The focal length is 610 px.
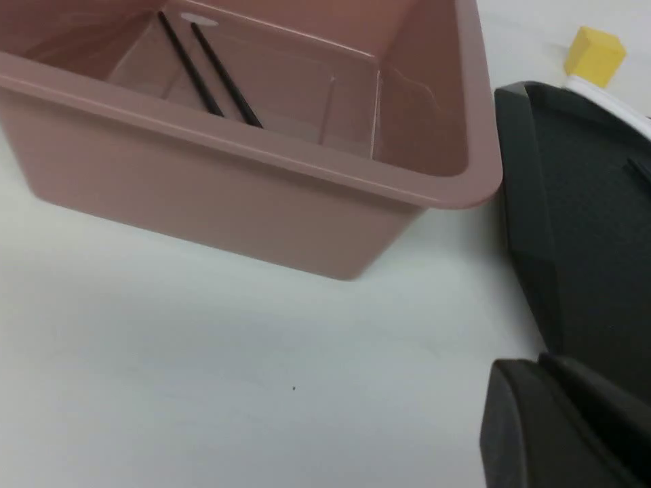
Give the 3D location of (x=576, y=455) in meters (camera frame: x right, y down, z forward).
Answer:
(0.035, 0.030, 0.087)

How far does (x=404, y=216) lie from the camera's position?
24.7 centimetres

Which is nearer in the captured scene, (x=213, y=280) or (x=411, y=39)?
(x=213, y=280)

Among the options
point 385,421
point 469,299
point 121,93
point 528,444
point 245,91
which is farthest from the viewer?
point 245,91

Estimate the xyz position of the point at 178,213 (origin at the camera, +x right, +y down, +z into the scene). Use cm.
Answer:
(-6.7, -1.4, 27.4)

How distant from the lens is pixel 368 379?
0.875 feet

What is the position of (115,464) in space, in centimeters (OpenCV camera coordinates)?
(-7.4, 7.7, 21.2)

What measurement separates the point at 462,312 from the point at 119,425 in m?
0.173

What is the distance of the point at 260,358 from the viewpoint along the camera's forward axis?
0.849 ft

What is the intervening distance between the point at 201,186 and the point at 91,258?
0.064 m

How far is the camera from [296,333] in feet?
0.898

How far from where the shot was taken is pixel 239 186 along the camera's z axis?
0.248 m

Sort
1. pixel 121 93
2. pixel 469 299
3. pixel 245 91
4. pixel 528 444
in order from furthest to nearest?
pixel 245 91 → pixel 469 299 → pixel 121 93 → pixel 528 444

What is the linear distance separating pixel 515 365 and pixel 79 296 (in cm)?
20.0

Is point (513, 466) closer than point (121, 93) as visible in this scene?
Yes

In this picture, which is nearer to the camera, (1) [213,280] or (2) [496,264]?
(1) [213,280]

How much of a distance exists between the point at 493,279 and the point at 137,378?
19.4 centimetres

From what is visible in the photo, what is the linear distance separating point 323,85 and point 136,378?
0.266m

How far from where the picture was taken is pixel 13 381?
22.2cm

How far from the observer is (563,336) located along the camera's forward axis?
0.292 metres

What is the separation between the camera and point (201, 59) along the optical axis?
412 mm

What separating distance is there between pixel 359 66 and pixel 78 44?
20.9 cm

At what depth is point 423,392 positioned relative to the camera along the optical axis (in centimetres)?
27.0
